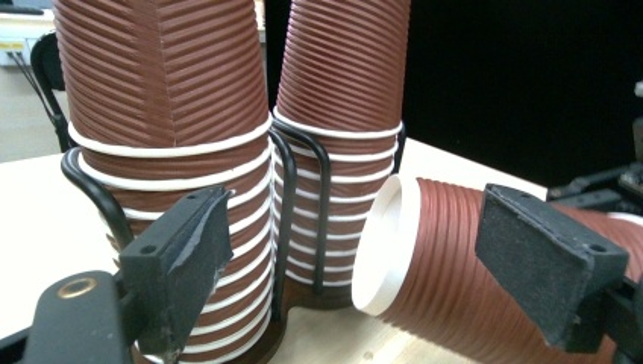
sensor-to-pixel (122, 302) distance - 61 mm.
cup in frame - Yes.
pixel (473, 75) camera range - 1072 mm.
